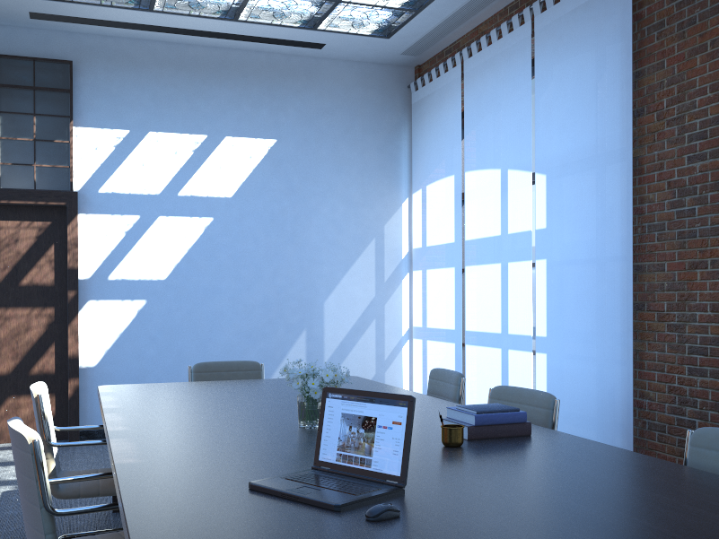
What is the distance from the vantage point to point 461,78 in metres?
8.05

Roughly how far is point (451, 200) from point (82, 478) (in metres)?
5.39

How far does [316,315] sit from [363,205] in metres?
1.32

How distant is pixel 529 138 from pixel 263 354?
3603 millimetres

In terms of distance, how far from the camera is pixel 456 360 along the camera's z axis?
784 cm

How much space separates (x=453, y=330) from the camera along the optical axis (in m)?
7.91

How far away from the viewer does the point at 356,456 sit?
2422 mm

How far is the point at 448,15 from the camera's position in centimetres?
747

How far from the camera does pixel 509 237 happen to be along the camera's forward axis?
6.90 m

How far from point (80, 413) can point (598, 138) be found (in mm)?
5442

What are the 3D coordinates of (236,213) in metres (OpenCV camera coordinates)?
(-1.29, -0.58, 8.37)

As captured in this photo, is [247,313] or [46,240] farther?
[247,313]

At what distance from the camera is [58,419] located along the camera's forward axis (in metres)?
7.77

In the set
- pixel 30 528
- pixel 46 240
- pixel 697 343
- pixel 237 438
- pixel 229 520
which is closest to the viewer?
pixel 229 520

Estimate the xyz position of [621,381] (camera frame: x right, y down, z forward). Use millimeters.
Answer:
(1805, 773, 5442)

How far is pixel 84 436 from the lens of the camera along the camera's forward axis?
778 centimetres

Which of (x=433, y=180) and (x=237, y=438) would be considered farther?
(x=433, y=180)

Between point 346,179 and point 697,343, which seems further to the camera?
point 346,179

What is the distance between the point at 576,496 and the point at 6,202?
6.75 m

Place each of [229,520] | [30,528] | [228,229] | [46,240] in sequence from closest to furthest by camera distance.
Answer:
[229,520] → [30,528] → [46,240] → [228,229]

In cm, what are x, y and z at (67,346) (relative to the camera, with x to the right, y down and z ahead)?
(-287, 76, 782)

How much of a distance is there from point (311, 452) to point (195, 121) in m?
5.98

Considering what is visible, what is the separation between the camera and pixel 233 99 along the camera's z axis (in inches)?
331
